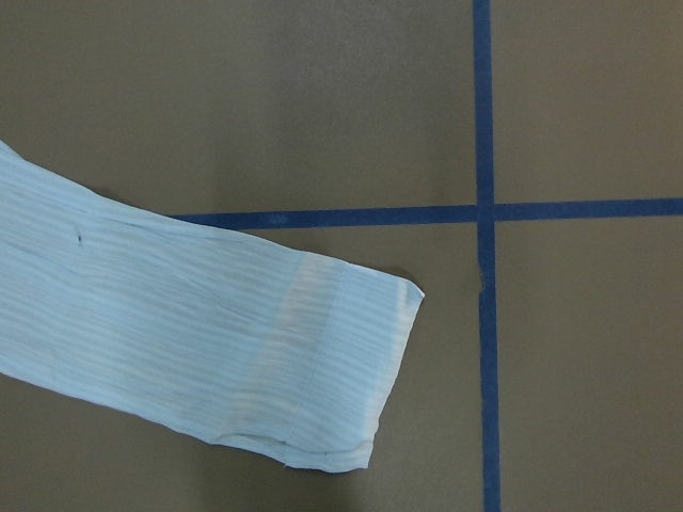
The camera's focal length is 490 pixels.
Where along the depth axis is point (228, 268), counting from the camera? About 11.5 inches from the camera.
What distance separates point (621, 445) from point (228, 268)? Close to 10.1 inches.
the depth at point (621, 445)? Roughly 11.5 inches.
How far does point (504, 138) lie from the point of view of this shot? Maybe 11.3 inches.
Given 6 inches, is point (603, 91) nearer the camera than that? nope
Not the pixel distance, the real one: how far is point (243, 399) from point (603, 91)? Approximately 10.9 inches.
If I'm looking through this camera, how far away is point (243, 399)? Close to 11.5 inches.
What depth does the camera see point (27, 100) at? I'd say 11.6 inches.
